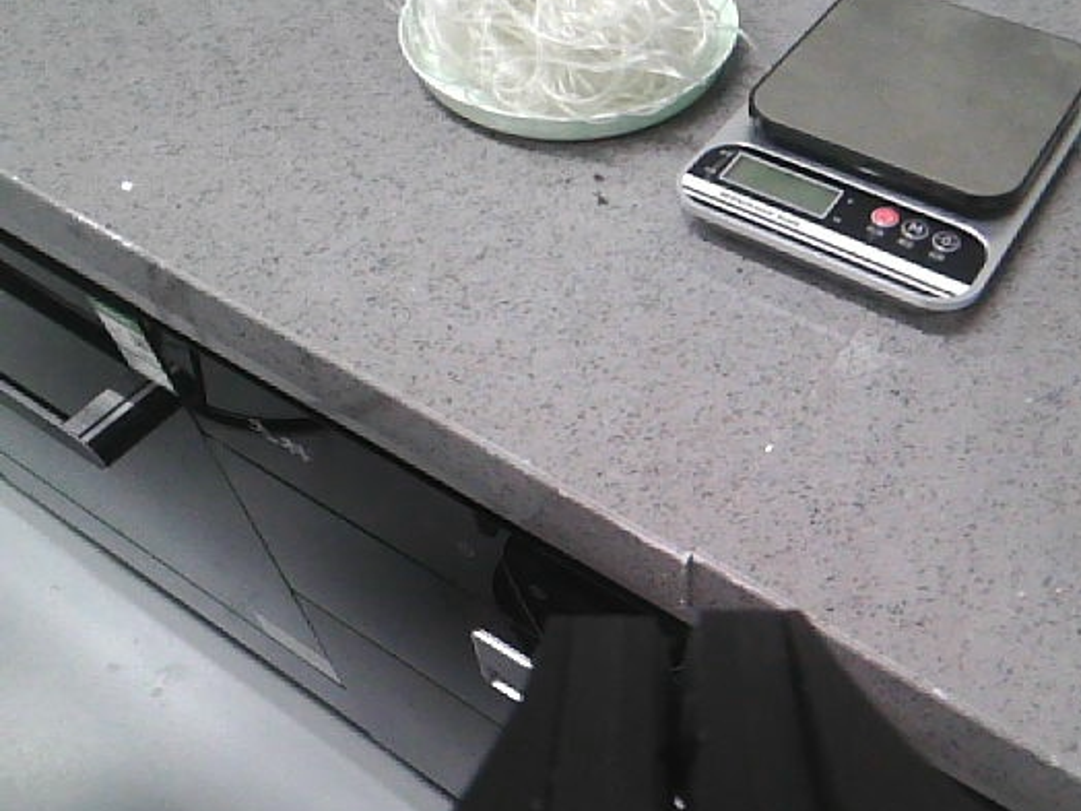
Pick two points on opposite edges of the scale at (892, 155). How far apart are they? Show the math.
Real span ≈ 14.2 cm
Edges: (763, 77), (1040, 196)
Apparent span = √((1040 - 763)² + (196 - 77)²) = 301 px
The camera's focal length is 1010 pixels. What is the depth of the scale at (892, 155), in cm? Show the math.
Distance from the camera = focal length × real span / apparent span = 1010 × 14.2 / 301 = 47.6 cm
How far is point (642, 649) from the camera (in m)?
0.100
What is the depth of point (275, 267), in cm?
46.3
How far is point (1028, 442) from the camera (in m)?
0.405
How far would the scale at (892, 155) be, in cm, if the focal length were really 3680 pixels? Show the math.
Distance from the camera = focal length × real span / apparent span = 3680 × 14.2 / 301 = 173.6 cm
